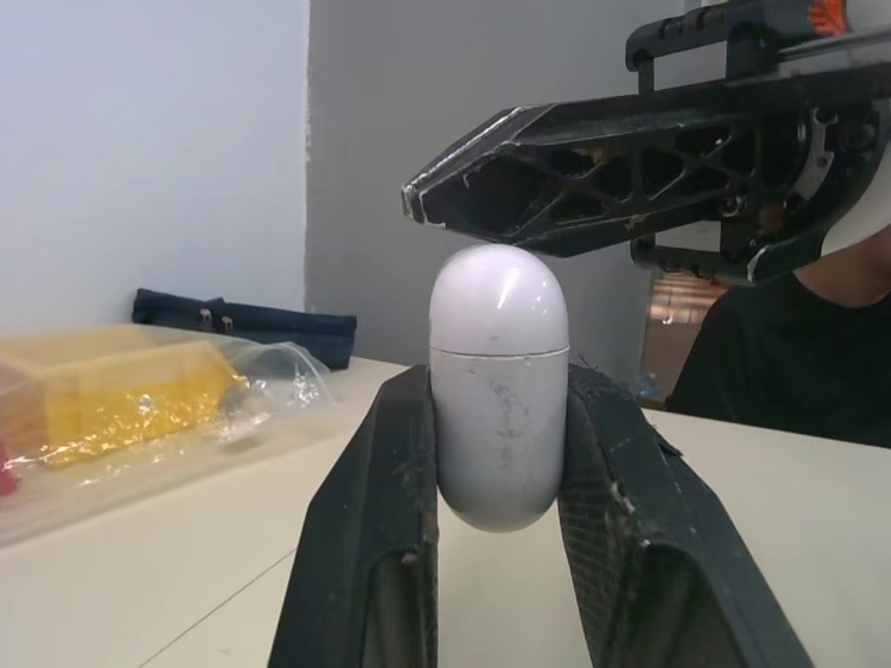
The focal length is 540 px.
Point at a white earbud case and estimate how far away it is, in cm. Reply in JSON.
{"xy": [499, 327], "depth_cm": 7.4}
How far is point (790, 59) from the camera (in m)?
0.116
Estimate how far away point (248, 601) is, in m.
0.253
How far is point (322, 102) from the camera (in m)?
0.835
